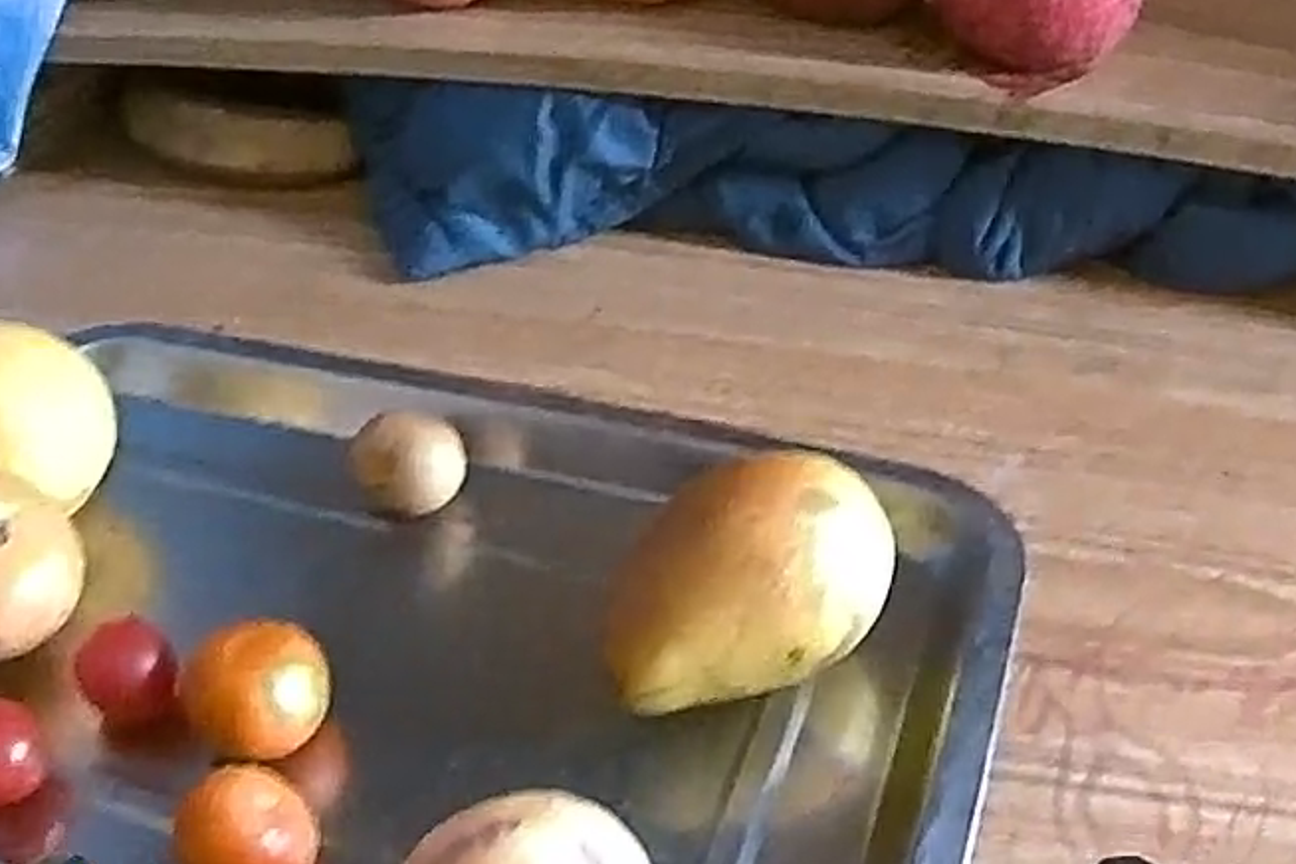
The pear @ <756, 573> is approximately 7 cm in width.
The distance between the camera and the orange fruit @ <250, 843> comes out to 28 cm.
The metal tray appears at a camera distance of 31 cm.
